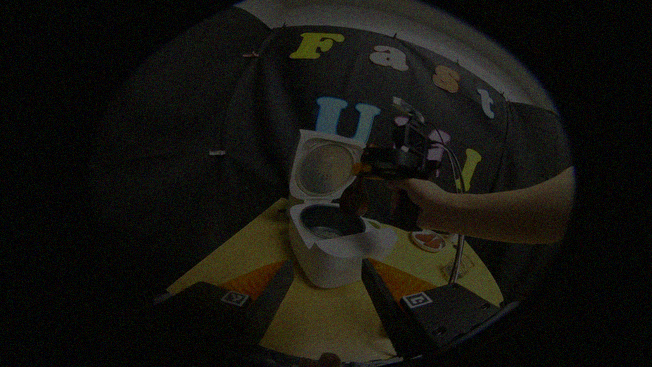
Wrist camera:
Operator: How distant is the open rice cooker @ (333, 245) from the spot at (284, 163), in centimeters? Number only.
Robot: 66.5
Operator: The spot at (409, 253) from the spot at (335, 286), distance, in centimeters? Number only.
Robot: 40.2
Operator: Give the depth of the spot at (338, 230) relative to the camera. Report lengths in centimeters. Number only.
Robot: 58.3
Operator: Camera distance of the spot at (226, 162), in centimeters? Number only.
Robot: 82.6
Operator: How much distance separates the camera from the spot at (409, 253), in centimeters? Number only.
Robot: 57.8
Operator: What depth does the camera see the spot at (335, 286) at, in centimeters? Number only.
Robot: 35.4
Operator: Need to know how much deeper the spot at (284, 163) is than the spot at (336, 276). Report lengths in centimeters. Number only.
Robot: 54.5
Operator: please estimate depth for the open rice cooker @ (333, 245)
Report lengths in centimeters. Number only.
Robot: 32.4
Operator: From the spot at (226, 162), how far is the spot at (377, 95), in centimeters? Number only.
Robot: 95.6
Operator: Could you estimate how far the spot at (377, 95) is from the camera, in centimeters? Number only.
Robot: 71.7
